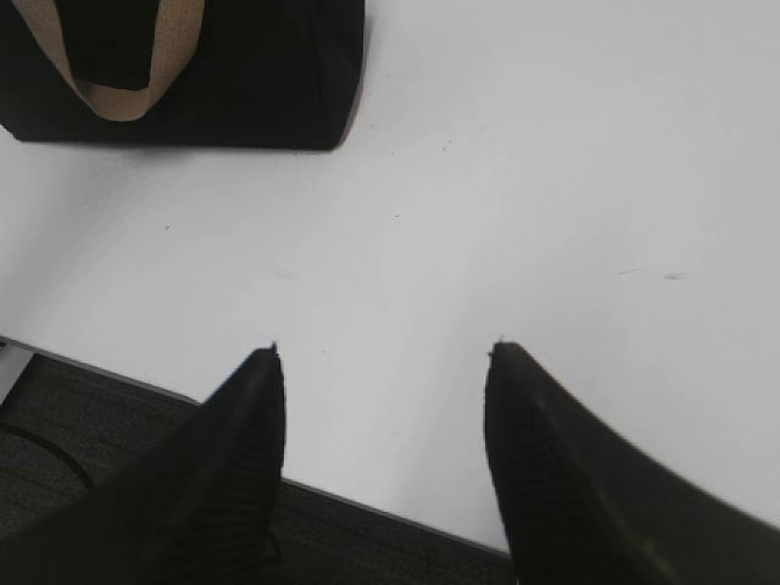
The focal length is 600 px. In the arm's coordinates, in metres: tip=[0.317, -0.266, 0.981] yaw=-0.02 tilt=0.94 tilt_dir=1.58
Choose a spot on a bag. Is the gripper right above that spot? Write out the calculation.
Bag: pixel (184, 73)
Spot straight below the gripper: (401, 523)
Offset right in the image: about -0.125 m
Offset up in the image: about 0.251 m
Image right, in the arm's axes = (cos(yaw), sin(yaw)) = (cos(-0.02), sin(-0.02)) = (1.000, -0.020)
Image up, in the arm's axes = (-sin(yaw), cos(yaw)) = (0.020, 1.000)
Move = offset right * image right + offset up * image up = -0.125 * (1.000, -0.020) + 0.251 * (0.020, 1.000) = (-0.120, 0.254) m
Goal = tip + move = (0.317, -0.266) + (-0.120, 0.254) = (0.197, -0.012) m
Length of the move = sqrt((-0.120)^2 + 0.254^2) = 0.281 m
Lined up (within 0.02 m)? 0.281 >= 0.02, so no
